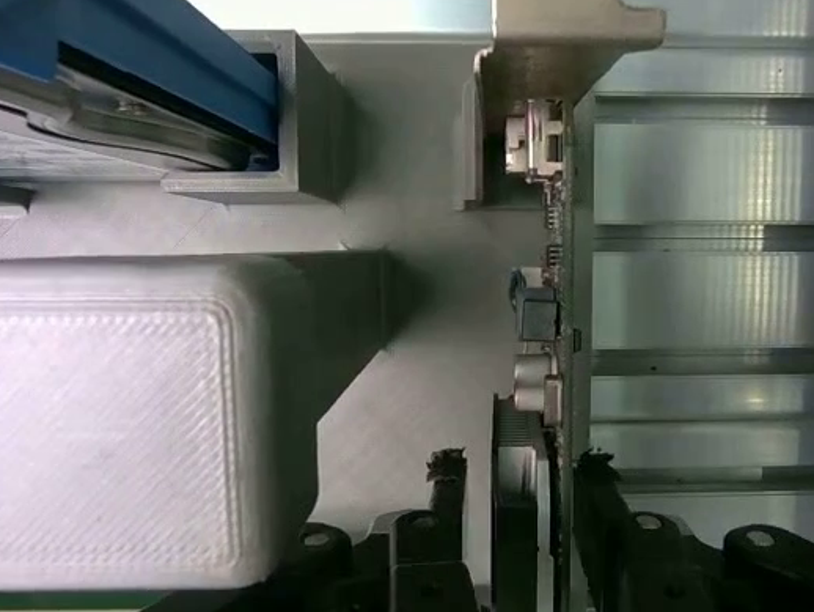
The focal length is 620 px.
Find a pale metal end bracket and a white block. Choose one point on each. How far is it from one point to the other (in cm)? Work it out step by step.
Pale metal end bracket: at (560, 5), depth ~ 6.8 cm
White block: at (128, 414), depth ~ 5.0 cm
Difference across the image ~ 5.6 cm
Depth difference = 6.8 - 5.0 = 1.8 cm
Distance = sqrt(difference across the image**2 + depth difference**2) = sqrt(5.6**2 + 1.8**2) = 5.9 cm
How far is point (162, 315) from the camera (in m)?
0.049
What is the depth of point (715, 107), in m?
0.191
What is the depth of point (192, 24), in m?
0.104
